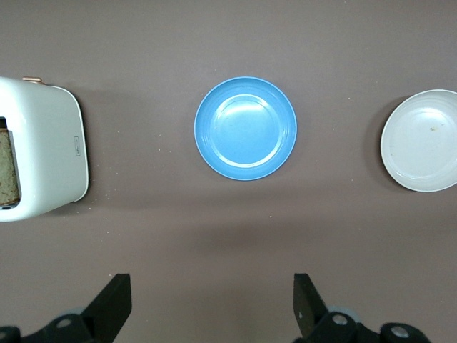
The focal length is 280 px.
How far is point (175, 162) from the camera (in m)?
0.57
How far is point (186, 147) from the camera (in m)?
0.57
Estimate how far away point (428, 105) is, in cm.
53.0
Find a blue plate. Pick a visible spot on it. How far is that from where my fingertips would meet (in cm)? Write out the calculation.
Where the fingertips would meet: pixel (213, 279), depth ≈ 16.4 cm
Blue plate: pixel (245, 128), depth ≈ 55.1 cm
Forward = object depth - fingertip depth = 55.1 - 16.4 = 38.7 cm
Right of the fingertips ≈ 3.9 cm
Down from the fingertips ≈ -15.3 cm
Total distance = √(forward² + right² + down²) = √(38.7² + 3.9² + (-15.3)²) = 41.8 cm
